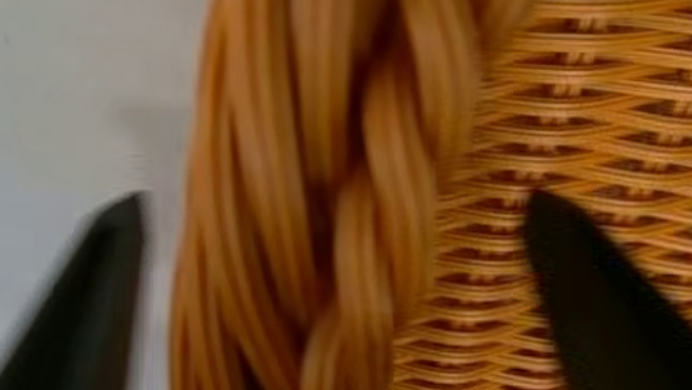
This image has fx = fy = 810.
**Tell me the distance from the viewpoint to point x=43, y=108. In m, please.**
0.129 m

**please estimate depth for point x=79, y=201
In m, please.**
0.141 m

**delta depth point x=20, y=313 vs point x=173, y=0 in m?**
0.025 m

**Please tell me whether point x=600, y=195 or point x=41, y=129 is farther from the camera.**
Point x=600, y=195

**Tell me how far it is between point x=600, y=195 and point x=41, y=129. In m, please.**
0.099 m

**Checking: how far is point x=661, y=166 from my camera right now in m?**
0.151 m

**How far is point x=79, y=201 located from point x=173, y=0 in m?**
0.040 m

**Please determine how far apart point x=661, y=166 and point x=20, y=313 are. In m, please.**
0.123 m

